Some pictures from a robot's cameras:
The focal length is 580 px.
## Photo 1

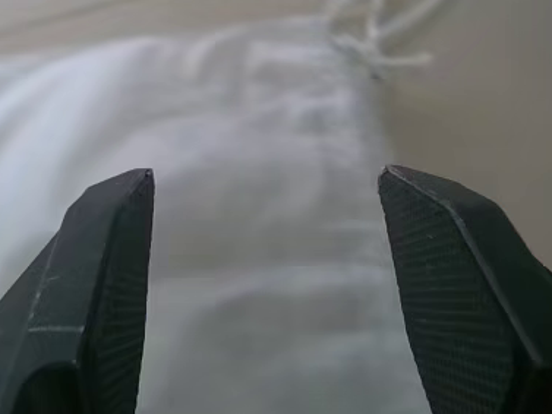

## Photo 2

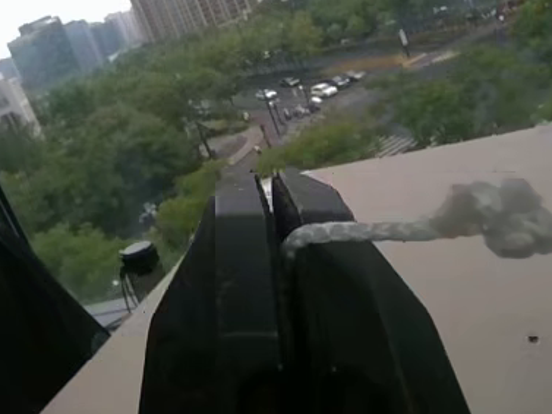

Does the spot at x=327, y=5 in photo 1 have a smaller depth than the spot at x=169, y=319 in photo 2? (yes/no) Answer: No
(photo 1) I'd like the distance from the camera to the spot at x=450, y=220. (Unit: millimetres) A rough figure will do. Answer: 78
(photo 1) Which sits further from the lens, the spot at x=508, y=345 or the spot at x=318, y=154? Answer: spot at x=318, y=154
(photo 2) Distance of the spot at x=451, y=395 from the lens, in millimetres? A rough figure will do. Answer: 65
